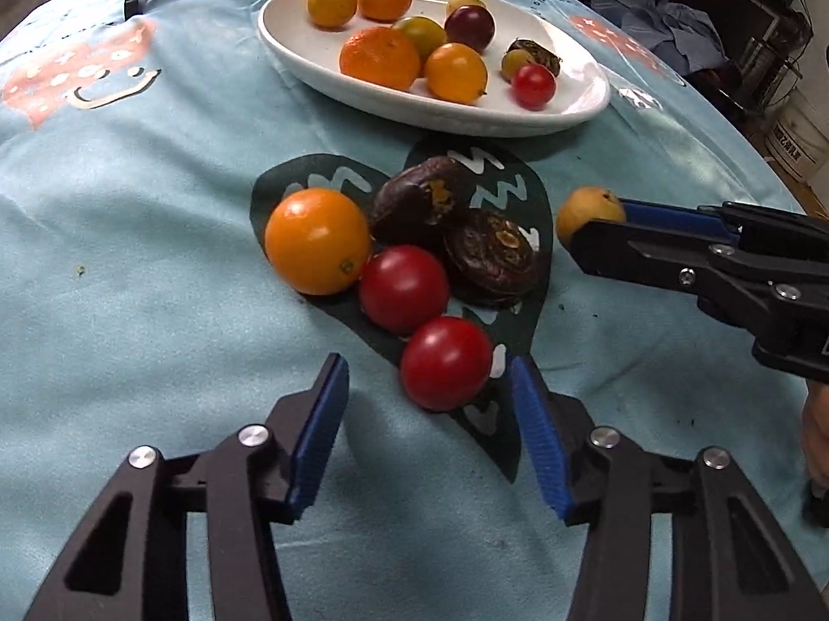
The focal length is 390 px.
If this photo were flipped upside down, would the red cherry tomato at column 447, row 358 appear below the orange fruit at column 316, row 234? no
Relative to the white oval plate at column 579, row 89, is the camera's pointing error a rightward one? no
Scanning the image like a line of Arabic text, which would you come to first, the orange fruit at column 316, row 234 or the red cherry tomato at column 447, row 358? the red cherry tomato
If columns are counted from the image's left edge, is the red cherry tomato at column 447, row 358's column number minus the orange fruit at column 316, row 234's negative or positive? positive
